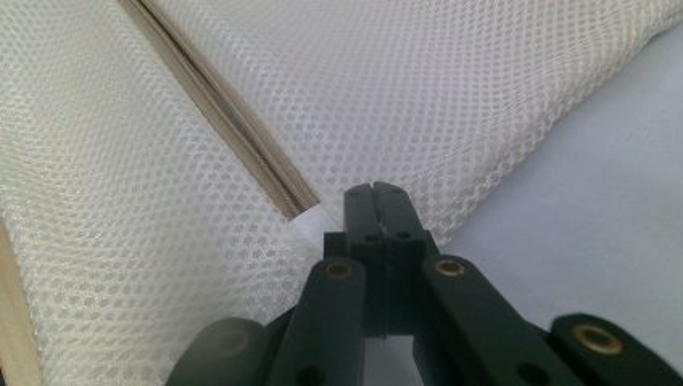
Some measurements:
Depth of the surface at (572, 176) from the viewer?
129 mm.
is the surface at (432, 201) closer than 68 mm to the camera
No.
How far away does the surface at (389, 200) sit from the point where this was shot?
88 mm.
So how far away from us is the surface at (380, 53) in this picture?
152 mm.
How far into the scene is the surface at (493, 127), counting from the camera?
112 mm.
